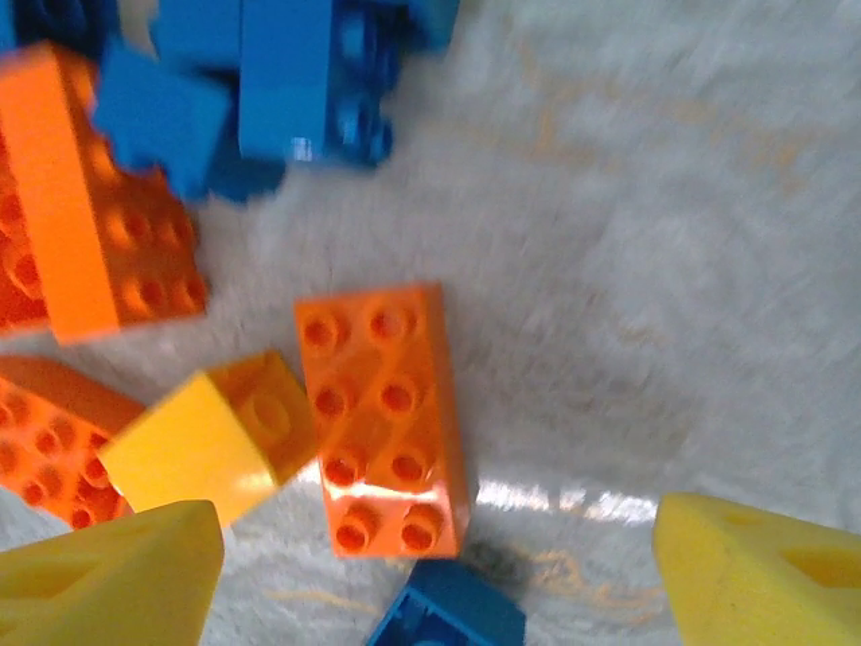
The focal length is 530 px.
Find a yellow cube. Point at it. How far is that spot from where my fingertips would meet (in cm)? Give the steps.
Where the fingertips would meet: pixel (438, 522), depth ≈ 9.3 cm
Yellow cube: pixel (209, 438), depth ≈ 11.7 cm
Forward = object depth − fingertip depth = 11.7 − 9.3 = 2.4 cm
Right of the fingertips ≈ -5.1 cm
Down from the fingertips ≈ -1.0 cm
Distance = √(forward² + right² + down²) = √(2.4² + (-5.1)² + (-1.0)²) = 5.7 cm
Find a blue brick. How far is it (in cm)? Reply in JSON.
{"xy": [451, 613], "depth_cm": 11.9}
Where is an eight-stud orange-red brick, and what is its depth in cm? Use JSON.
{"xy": [386, 417], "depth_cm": 11.9}
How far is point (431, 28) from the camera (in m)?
0.112
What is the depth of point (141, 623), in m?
0.071
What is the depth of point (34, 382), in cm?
14.8
